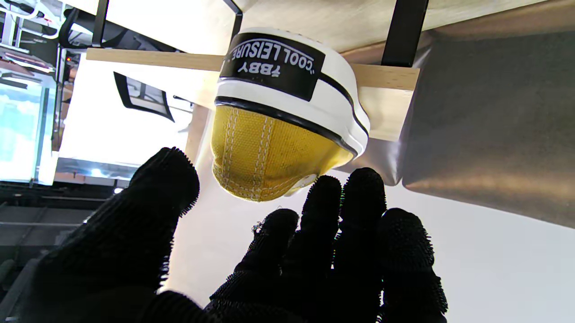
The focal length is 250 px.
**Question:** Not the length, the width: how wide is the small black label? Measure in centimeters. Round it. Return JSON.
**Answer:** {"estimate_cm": 2}

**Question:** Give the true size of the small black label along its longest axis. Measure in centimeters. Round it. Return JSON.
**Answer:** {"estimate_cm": 4}

